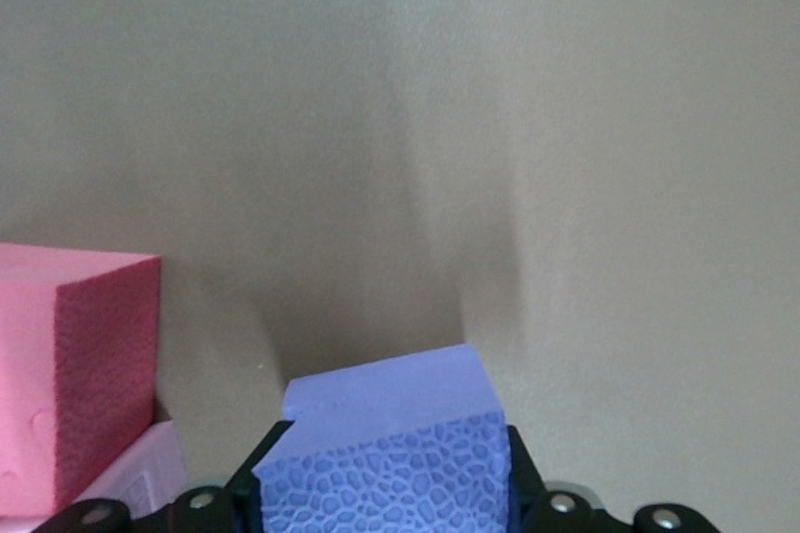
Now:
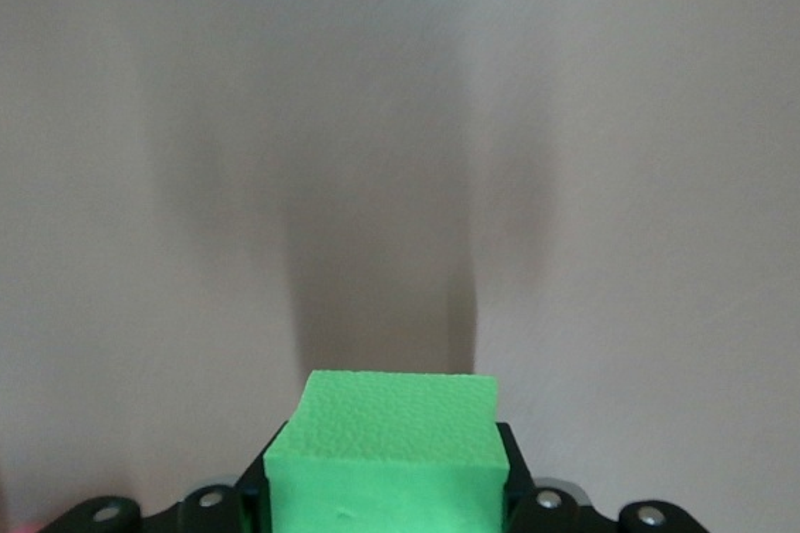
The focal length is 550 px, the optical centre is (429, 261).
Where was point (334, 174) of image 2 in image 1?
out of view
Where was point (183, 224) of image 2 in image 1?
out of view
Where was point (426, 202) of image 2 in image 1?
out of view
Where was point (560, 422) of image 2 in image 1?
[636, 42]
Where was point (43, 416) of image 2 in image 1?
[10, 74]
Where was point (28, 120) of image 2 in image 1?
out of view
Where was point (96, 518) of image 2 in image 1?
on the gripper
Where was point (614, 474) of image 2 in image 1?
[700, 105]
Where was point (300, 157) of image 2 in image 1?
out of view
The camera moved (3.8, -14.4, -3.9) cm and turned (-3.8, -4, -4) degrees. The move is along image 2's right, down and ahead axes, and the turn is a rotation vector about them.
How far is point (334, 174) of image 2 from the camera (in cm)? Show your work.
In image 1: out of view, so can't triangulate
Depth ≈ 20.0 cm
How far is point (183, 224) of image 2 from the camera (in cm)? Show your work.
In image 1: out of view, so can't triangulate
Depth ≈ 20.4 cm
